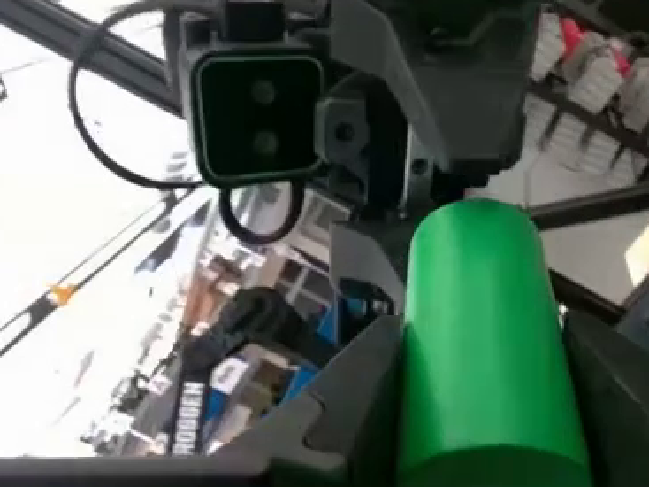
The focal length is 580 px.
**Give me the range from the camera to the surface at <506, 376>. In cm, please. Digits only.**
7.8

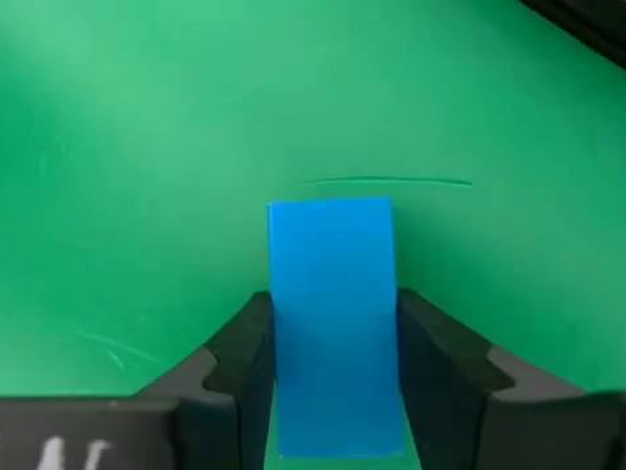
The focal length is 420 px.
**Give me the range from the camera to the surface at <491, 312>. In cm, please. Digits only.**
10.2

